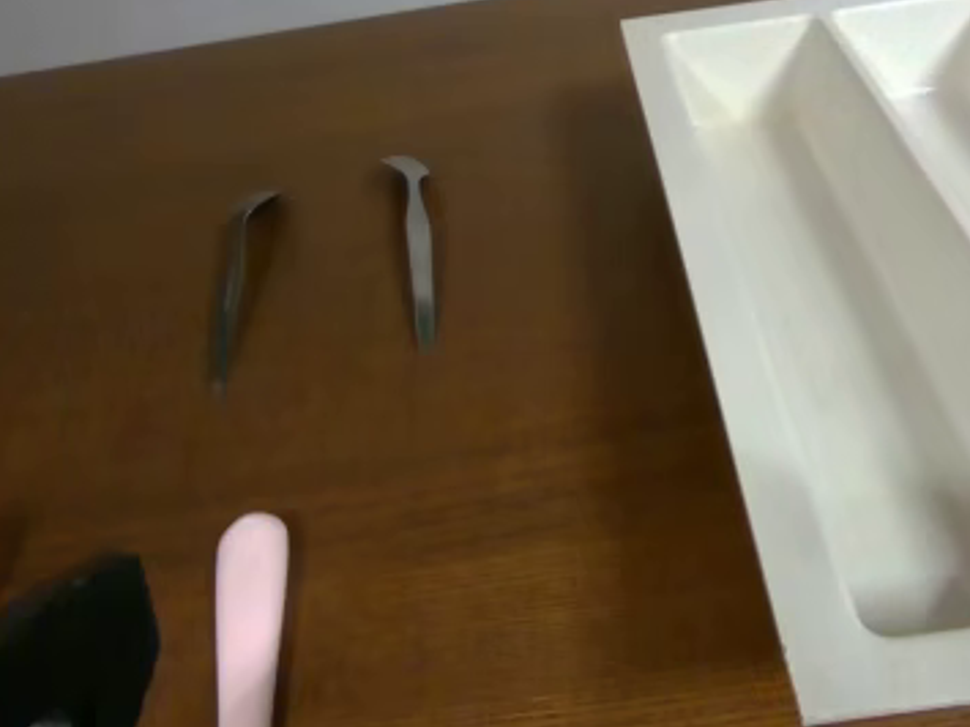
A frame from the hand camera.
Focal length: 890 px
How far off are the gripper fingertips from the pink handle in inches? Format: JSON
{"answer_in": 8}
